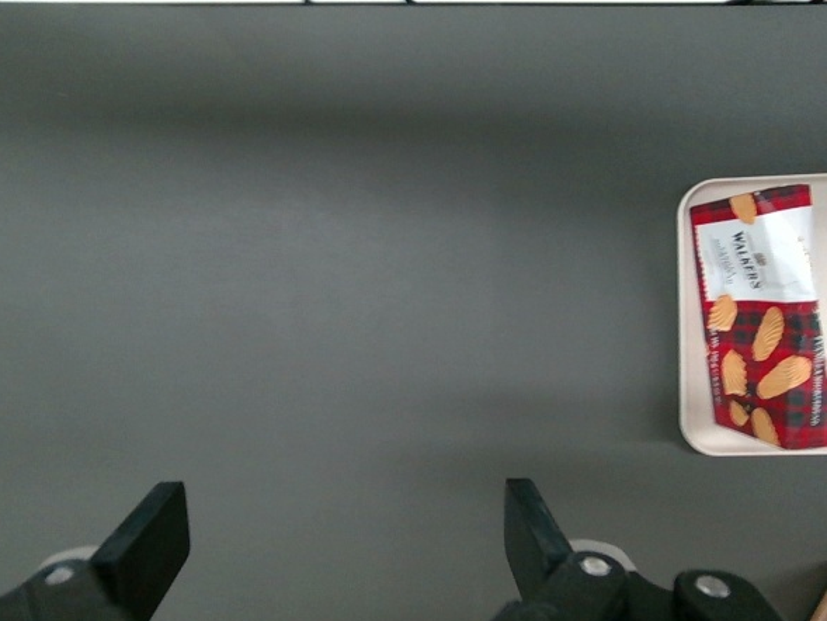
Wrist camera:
1. Looking down the gripper's axis, how far ahead of the tips is the red cookie box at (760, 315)? (in centimetres) Number only.
29.8
2. From the wrist camera view, is the red cookie box on the gripper's left side?
nope
